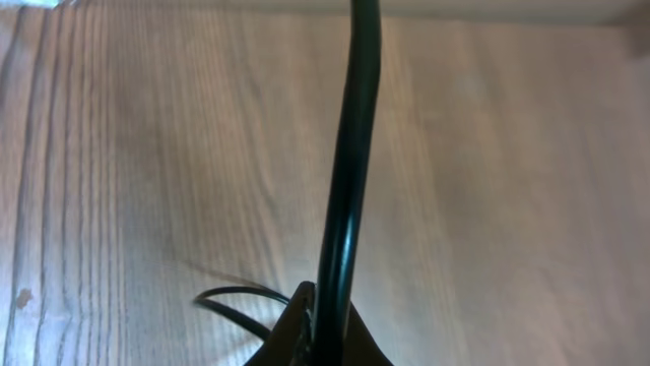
**Question:** Let me check the distance from the spot at (196, 300) to the spot at (199, 166). Use cm.
**Answer:** Roughly 10.9 centimeters.

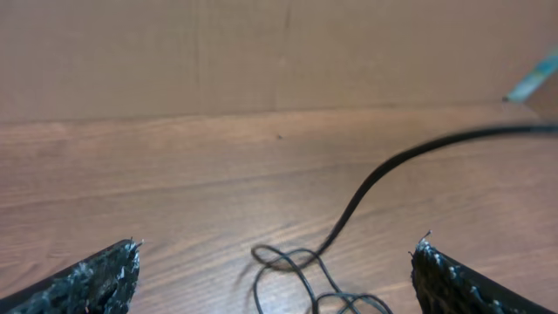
**Question:** Let me check the distance from the spot at (520, 149) to the spot at (453, 97). Use cm.
**Answer:** Roughly 18.8 centimeters.

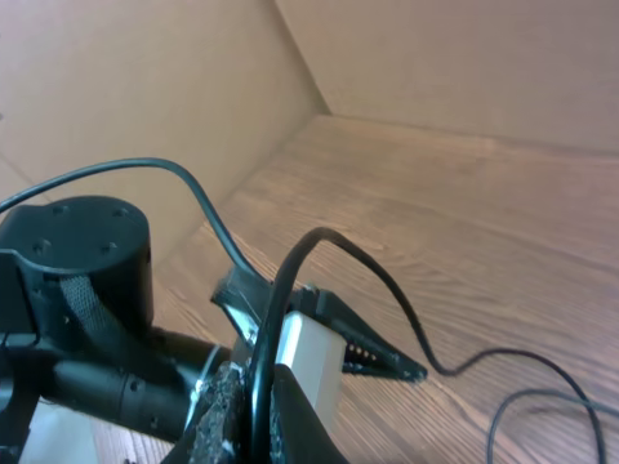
**Question:** Let me check the distance from the spot at (604, 135) to the spot at (364, 213). Use cm.
**Answer:** Roughly 33.3 centimeters.

